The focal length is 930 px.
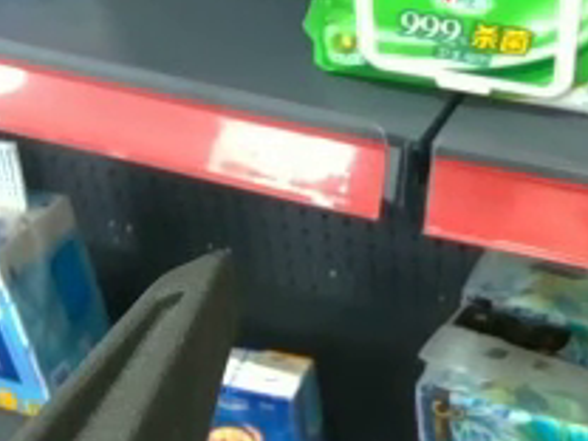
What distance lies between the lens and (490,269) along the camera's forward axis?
2.216ft

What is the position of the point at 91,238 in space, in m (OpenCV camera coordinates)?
(-0.192, 0.022, 0.993)

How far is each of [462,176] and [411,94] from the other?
71 millimetres

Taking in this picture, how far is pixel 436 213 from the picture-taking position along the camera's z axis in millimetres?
463

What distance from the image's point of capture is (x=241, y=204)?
2.980 ft

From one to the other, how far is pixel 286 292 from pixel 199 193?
0.123 metres

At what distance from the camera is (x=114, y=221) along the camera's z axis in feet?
3.201

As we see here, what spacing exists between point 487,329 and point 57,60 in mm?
308

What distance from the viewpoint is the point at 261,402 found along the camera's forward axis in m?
0.681

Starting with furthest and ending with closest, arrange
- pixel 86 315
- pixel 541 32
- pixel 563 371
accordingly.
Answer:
pixel 86 315 > pixel 563 371 > pixel 541 32

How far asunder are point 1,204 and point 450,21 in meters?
0.437

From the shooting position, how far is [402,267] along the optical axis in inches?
33.57

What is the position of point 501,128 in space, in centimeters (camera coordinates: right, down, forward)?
(10.6, -4.8, 47.2)

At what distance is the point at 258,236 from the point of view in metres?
0.915

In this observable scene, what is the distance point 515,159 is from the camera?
44.8 centimetres

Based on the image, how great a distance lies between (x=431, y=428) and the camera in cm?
62.7

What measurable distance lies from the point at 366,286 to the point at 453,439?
10.88 inches

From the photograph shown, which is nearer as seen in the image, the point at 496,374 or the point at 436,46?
the point at 436,46

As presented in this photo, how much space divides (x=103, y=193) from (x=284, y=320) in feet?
0.699

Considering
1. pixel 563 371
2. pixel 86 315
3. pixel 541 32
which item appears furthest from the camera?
pixel 86 315

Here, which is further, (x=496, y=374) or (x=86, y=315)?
(x=86, y=315)

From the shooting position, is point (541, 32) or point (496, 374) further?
point (496, 374)

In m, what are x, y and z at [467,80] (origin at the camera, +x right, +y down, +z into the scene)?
(0.090, -0.073, 0.484)
